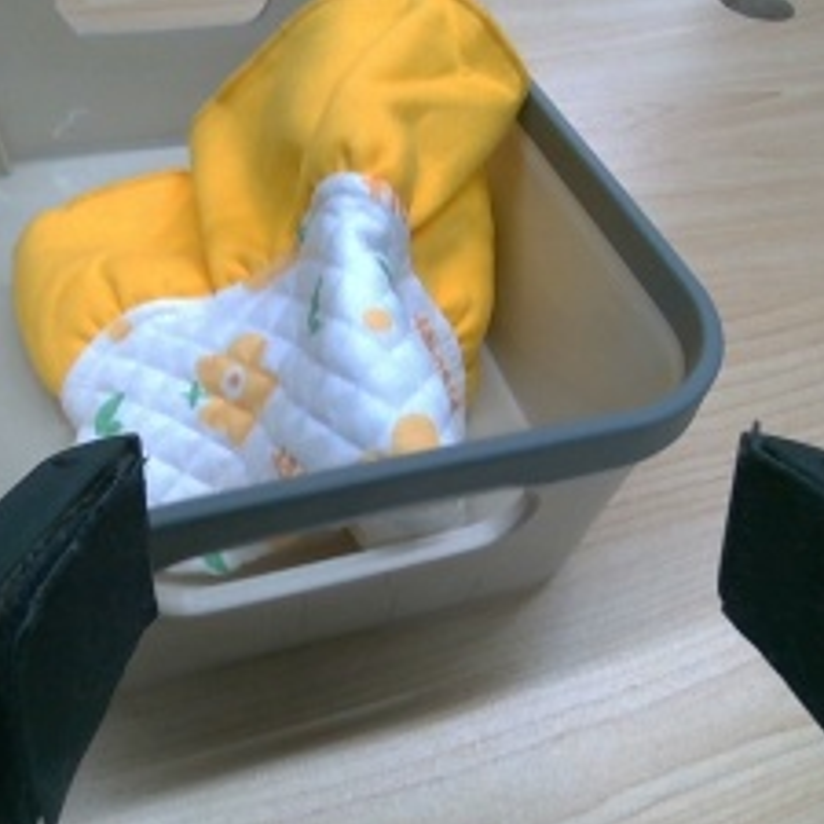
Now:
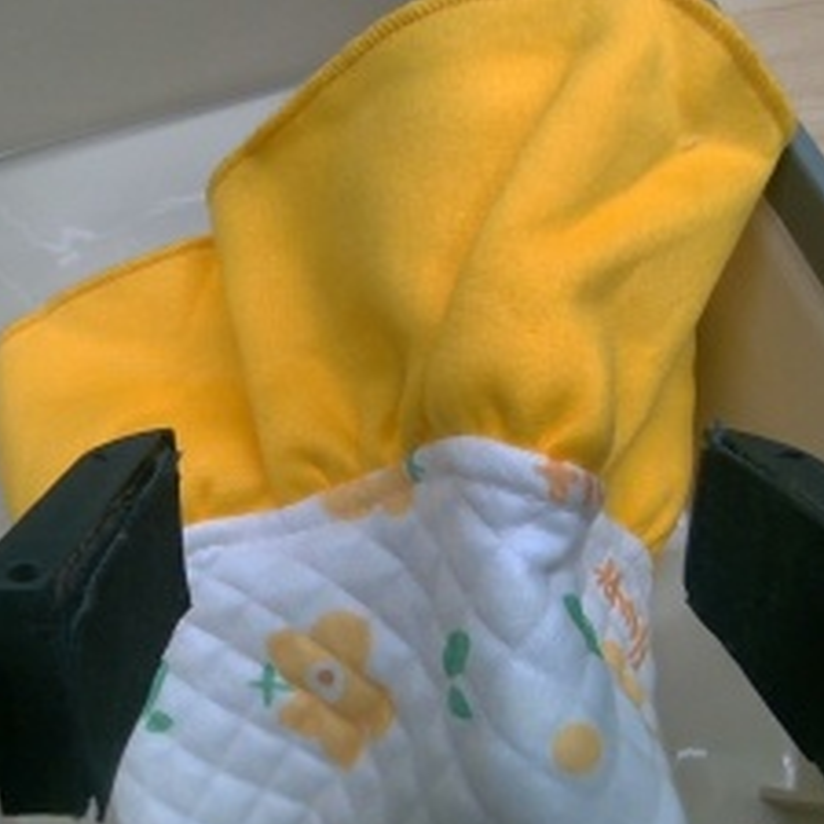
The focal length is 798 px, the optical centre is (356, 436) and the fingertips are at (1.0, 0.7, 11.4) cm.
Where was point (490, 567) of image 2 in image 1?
[336, 237]
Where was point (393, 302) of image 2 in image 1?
[294, 131]
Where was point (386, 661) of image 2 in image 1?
[275, 357]
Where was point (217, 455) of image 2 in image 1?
[177, 269]
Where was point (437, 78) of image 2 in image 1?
[329, 29]
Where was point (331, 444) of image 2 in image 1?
[252, 252]
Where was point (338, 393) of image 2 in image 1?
[259, 227]
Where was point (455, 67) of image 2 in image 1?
[339, 23]
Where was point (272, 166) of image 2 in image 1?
[232, 106]
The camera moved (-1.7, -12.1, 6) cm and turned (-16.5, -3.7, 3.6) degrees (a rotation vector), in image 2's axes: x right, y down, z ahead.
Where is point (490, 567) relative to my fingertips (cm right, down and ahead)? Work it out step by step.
In image 1: (336, 237)
Lens distortion: small
Corrected for the turn = (336, 237) rotated by (16.5, 3.7, -3.6) degrees = (367, -34)
Shift in y = -34 - 567 = -601 px
Pixels from centre = -34 - 436 = -470 px
Depth = (focal length * move down - pixels from centre * move ahead) / shift = (798 * (-12.1) - (-470) * 6) / (-601) = (-9655.8 - (-2820)) / (-601) = -6835.8 / (-601) = 11.4 cm
Right of the camera = (x - centre x) * depth / focal length = (490 - 356) * 11.4 / 798 = 1.9 cm
Down from the camera = (y - centre y) * depth / focal length = (567 - 436) * 11.4 / 798 = 1.9 cm
Offset = (right, down, depth) - fingertips = (1.9, 1.9, 11.4) - (1.0, 0.7, 11.4) = (0.9, 1.2, 0.0) cm
Between the fingers? maybe
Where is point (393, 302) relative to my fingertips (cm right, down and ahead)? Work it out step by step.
In image 1: (294, 131)
Lens distortion: small
Corrected for the turn = (294, 131) rotated by (16.5, 3.7, -3.6) degrees = (309, -168)
Shift in y = -168 - 302 = -470 px
Pixels from centre = -168 - 436 = -604 px
Depth = (focal length * move down - pixels from centre * move ahead) / shift = (798 * (-12.1) - (-604) * 6) / (-470) = (-9655.8 - (-3624)) / (-470) = -6031.8 / (-470) = 12.8 cm
Right of the camera = (x - centre x) * depth / focal length = (393 - 356) * 12.8 / 798 = 0.6 cm
Down from the camera = (y - centre y) * depth / focal length = (302 - 436) * 12.8 / 798 = -2.1 cm
Offset = (right, down, depth) - fingertips = (0.6, -2.1, 12.8) - (1.0, 0.7, 11.4) = (-0.4, -2.8, 1.4) cm
Between the fingers? no
